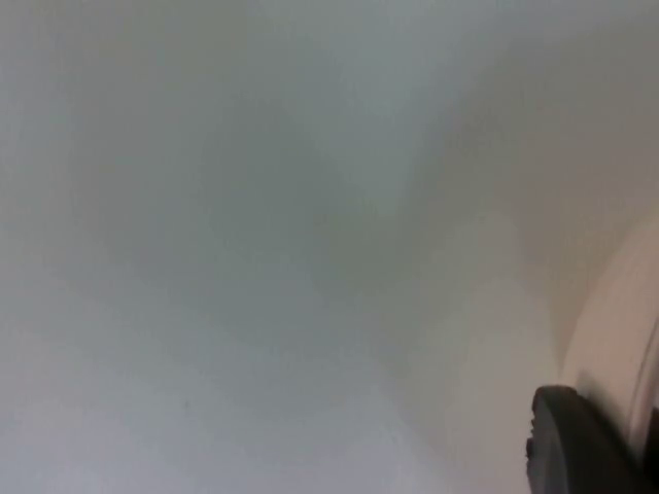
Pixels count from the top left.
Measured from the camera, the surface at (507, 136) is 15 cm away.
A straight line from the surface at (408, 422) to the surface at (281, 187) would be 7 cm long.
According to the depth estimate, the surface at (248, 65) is 15 cm from the camera.
